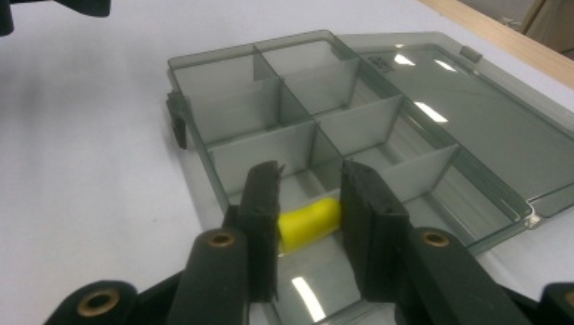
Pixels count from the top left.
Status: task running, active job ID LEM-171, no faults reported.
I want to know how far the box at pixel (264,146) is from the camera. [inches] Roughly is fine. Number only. 7
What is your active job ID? LEM-171
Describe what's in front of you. My dark gripper fingers are around a small yellow object, just above a clear plastic organizer box divided into compartments. The box's transparent lid is open to the right, and everything sits on a white surface with a strip of light wood at the top right.
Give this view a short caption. Gripper holding a yellow piece over a clear divided box
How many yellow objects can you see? One
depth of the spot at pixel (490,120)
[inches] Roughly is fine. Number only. 10
